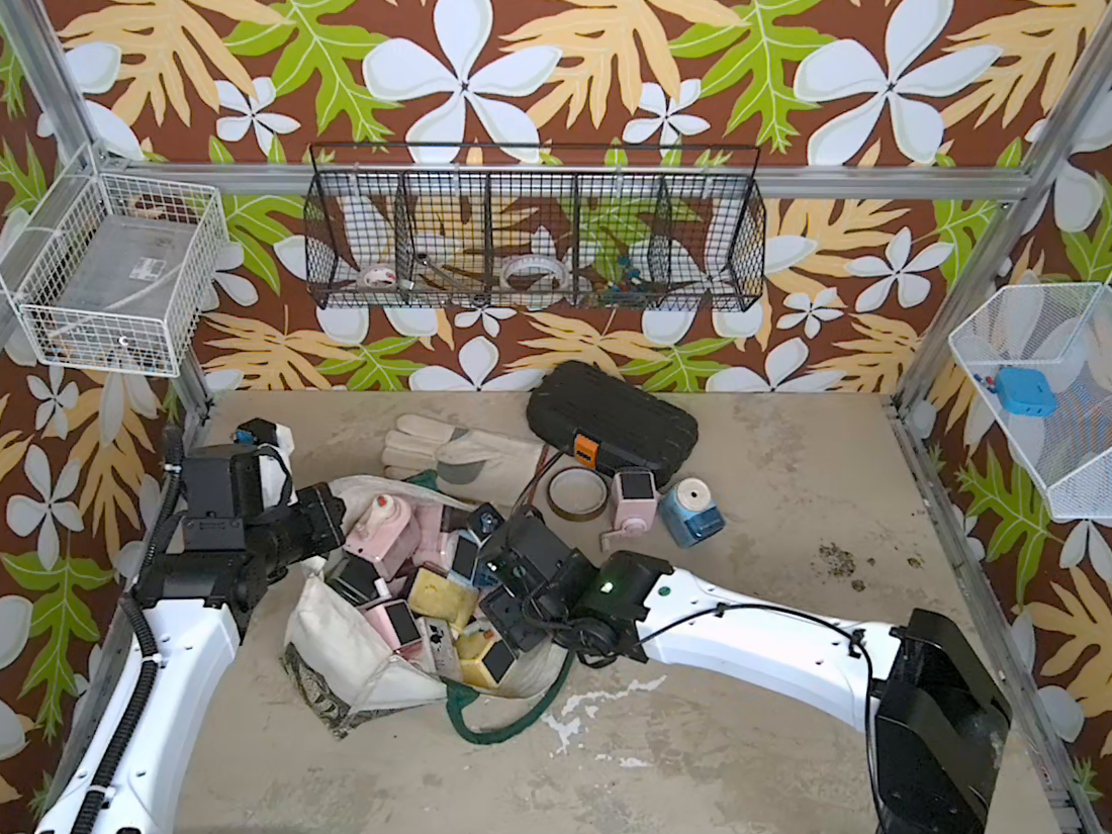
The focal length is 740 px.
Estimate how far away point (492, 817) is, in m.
0.826
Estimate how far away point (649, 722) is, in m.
0.895
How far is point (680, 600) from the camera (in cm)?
56.9
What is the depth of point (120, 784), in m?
0.432
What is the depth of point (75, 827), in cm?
40.8
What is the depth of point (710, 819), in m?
0.828
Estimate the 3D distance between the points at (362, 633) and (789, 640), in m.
0.415
